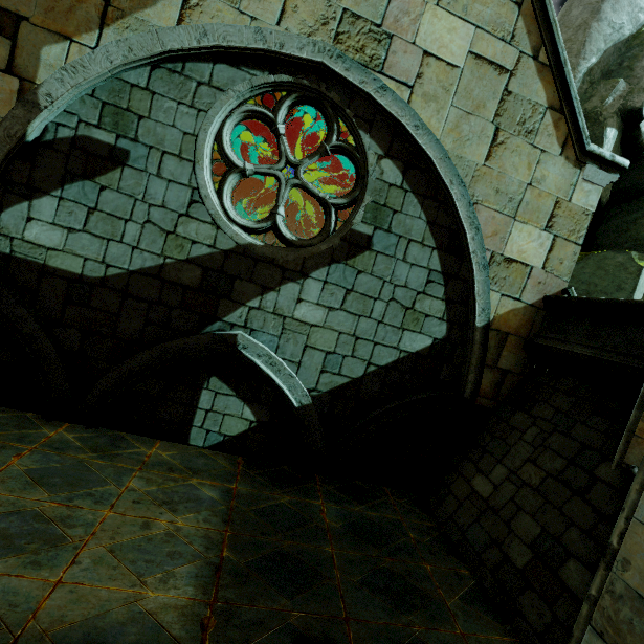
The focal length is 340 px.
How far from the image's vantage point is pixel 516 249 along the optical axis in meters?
6.33

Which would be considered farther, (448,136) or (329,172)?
(329,172)

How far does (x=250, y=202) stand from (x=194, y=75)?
5998mm

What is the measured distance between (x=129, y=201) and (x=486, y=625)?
7.67 m

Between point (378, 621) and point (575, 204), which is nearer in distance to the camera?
point (378, 621)

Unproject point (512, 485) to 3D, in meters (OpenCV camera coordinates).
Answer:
(3.05, 2.61, 5.29)

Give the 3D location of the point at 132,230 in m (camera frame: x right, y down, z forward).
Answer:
(-3.06, -1.47, 5.47)

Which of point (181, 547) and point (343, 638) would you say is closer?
point (343, 638)

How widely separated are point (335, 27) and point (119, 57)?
3.35 m

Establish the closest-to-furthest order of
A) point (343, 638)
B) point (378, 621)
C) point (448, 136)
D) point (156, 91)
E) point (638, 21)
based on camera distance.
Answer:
1. point (343, 638)
2. point (378, 621)
3. point (156, 91)
4. point (448, 136)
5. point (638, 21)

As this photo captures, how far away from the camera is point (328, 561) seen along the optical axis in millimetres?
4249

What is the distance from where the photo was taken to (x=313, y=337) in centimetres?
608

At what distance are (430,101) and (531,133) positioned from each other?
2003 mm

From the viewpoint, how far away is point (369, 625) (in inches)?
140

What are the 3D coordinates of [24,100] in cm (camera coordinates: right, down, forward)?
(-434, -324, 498)

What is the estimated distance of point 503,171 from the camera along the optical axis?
610cm

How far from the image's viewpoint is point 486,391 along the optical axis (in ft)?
21.7

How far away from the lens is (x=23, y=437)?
4.87m

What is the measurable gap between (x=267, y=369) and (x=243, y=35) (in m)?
5.32

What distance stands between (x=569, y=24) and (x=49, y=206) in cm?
1594

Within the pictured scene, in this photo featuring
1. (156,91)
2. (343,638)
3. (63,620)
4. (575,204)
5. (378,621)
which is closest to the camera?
(63,620)

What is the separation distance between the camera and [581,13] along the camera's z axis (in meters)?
10.9

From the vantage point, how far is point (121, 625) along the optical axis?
9.48 feet
